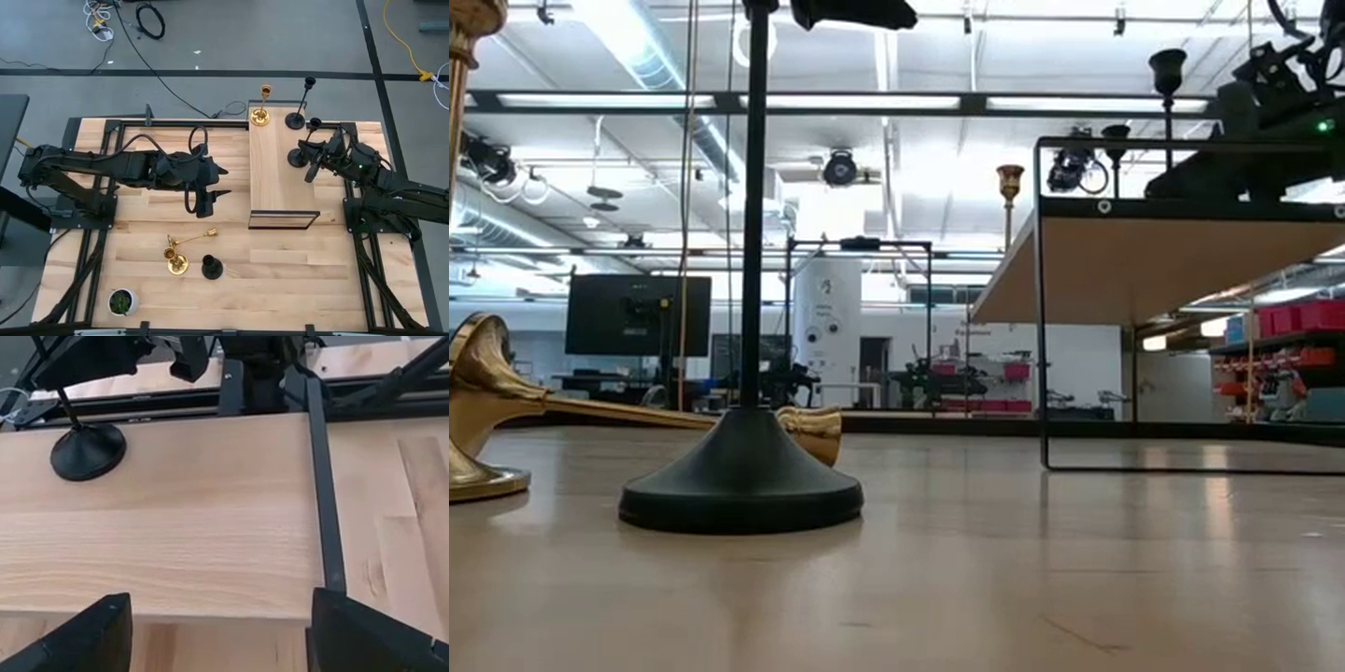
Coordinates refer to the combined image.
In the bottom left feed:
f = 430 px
estimated depth of the black holder at (86, 451):
36.2 cm
the black holder at (86, 451) L-R distance from jaws:
9.6 cm left
